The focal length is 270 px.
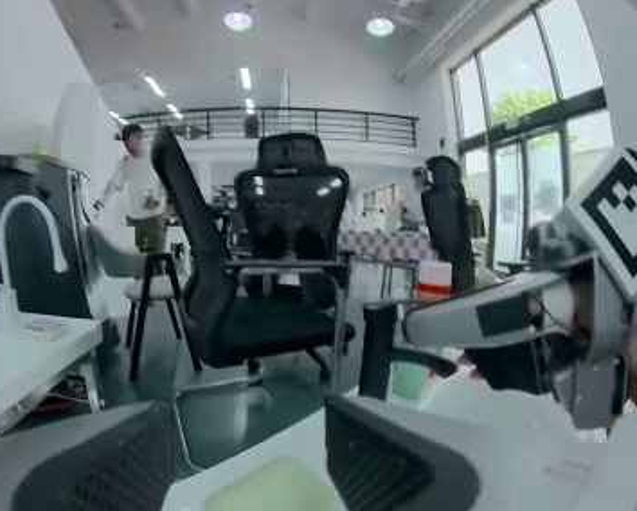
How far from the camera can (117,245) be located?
97.1 centimetres

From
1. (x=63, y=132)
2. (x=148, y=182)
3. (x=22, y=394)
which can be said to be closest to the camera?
(x=22, y=394)

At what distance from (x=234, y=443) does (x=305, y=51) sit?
24.030ft

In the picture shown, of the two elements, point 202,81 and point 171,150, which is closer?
point 171,150

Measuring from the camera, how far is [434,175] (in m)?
1.48

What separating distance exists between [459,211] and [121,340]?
2028 mm

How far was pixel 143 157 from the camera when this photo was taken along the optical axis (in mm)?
1928

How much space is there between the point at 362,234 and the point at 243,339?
209.5cm

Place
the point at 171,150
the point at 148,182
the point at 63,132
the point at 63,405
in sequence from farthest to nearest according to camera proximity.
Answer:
the point at 148,182 → the point at 63,132 → the point at 63,405 → the point at 171,150

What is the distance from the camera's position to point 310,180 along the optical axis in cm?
113.5

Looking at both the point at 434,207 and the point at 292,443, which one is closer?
the point at 292,443

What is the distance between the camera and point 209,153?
5493mm

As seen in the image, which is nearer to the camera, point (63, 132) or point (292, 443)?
point (292, 443)

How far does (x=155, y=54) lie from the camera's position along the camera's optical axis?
4806 millimetres

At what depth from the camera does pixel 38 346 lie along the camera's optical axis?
0.35 metres

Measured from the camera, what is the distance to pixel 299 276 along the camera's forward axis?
4.017 ft

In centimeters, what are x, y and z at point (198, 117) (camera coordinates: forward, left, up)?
(565.8, 269.4, 337.3)

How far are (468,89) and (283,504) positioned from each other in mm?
6808

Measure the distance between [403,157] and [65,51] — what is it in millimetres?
6654

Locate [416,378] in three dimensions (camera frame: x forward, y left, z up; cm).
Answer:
(42.7, -16.6, -19.6)

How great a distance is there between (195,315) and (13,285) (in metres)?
0.72

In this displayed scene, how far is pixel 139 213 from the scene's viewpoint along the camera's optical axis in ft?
6.32

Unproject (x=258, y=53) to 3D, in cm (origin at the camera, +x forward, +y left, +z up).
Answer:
(548.7, 115.2, 480.6)
